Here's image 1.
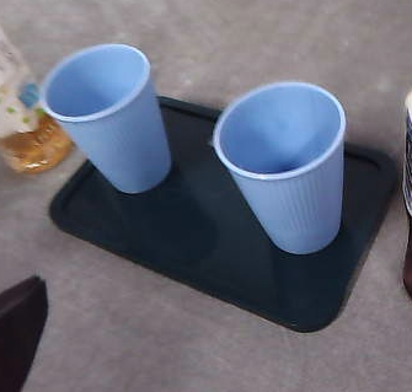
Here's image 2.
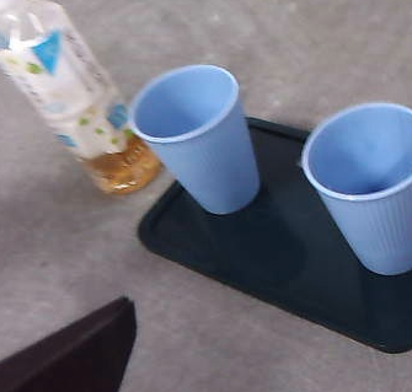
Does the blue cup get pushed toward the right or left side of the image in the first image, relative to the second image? left
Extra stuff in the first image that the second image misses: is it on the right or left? right
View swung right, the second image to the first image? yes
